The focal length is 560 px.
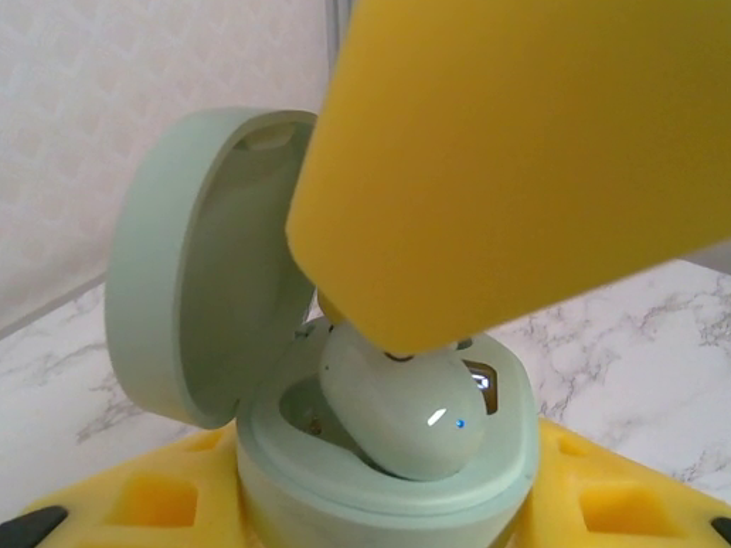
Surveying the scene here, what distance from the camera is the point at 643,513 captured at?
0.206 feet

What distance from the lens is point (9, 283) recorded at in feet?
1.858

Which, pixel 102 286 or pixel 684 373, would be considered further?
pixel 102 286

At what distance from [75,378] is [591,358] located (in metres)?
0.476

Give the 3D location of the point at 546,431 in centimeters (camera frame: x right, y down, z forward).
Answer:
(2.5, 2.2, 7.5)

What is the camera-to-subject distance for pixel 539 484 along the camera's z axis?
6.3cm

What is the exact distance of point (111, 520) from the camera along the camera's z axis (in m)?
0.060

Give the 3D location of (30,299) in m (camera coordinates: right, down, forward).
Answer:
(-0.350, 0.027, 0.585)

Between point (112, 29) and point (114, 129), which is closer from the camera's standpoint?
point (112, 29)

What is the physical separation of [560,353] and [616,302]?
11.2 cm

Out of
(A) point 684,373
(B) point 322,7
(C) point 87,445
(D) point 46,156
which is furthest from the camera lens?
(B) point 322,7

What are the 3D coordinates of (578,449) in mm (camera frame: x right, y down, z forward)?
(28, 23, 72)

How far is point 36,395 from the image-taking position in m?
0.486

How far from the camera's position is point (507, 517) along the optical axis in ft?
0.197

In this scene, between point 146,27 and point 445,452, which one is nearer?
point 445,452

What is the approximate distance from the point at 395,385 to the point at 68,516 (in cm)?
3.7

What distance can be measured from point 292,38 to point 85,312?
45.8 centimetres

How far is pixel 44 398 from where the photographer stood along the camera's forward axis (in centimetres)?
48.5

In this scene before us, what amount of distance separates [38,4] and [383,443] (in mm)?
586

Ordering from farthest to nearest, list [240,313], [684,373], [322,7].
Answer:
[322,7], [684,373], [240,313]

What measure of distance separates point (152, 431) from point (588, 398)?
37.2 cm

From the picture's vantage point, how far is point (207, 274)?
7.1cm

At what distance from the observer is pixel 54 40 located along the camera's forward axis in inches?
20.49
